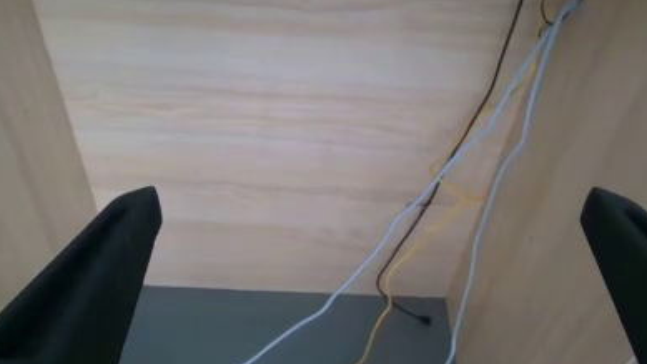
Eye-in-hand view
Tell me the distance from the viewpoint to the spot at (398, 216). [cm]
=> 109.9 centimetres
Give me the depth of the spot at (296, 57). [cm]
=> 88.2 centimetres
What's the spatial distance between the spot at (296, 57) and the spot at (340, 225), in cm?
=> 37.1 centimetres
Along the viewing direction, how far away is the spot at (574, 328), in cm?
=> 70.3 centimetres
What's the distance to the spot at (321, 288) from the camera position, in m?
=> 1.242 metres
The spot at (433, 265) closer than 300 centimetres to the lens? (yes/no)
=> yes
